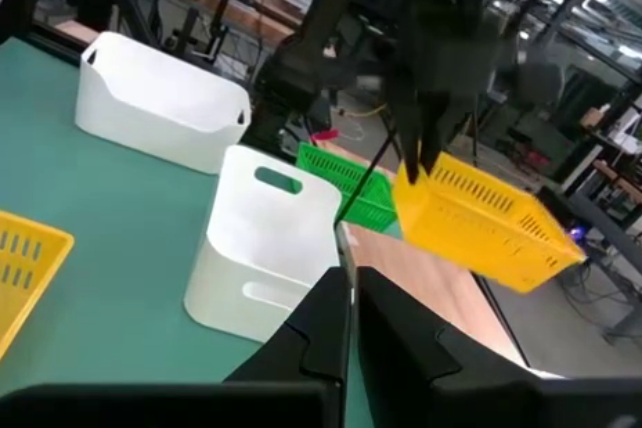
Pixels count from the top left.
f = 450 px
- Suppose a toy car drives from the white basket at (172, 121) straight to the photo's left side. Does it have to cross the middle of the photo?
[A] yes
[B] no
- B
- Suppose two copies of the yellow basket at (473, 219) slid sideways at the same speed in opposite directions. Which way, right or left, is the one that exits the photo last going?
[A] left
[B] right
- A
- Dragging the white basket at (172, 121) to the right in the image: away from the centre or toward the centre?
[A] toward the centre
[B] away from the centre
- A
